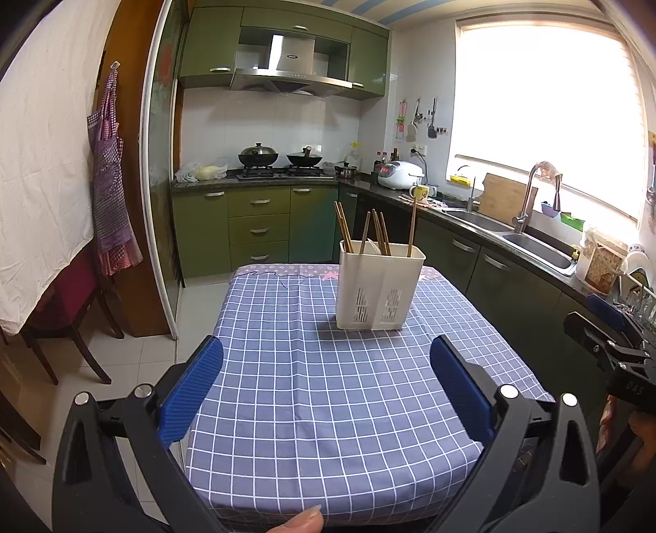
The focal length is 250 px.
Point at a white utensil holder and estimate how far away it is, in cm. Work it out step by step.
Pixel: (376, 285)
Opposite edges: (337, 284), (415, 289)
Apparent size = sqrt((415 - 337)^2 + (289 - 284)^2) = 78 px
Physical size: about 13.9 cm
Distance = focal length * physical size / apparent size = 250 * 13.9 / 78 = 44.6 cm
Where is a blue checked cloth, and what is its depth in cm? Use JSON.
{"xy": [313, 413], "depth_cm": 29.9}
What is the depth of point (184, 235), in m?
1.602
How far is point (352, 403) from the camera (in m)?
0.319
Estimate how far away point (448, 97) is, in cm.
138.2
